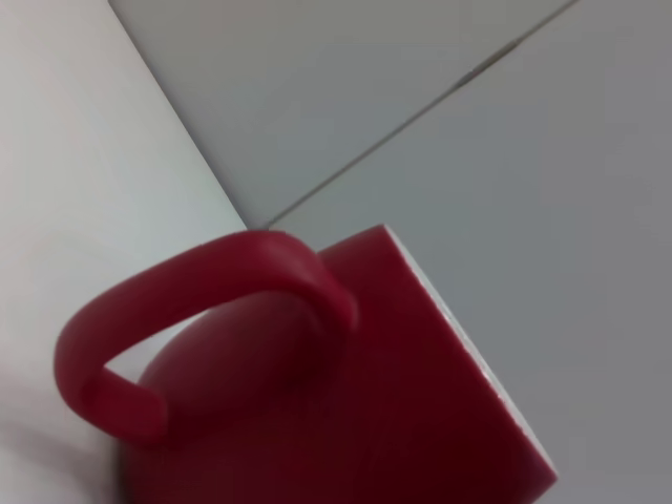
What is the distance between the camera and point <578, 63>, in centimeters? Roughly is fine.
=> around 41 cm
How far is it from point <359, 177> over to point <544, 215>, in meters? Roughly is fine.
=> around 0.13 m
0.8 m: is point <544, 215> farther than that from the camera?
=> no
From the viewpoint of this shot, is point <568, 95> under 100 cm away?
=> yes
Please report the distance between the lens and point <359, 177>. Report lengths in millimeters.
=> around 445 mm
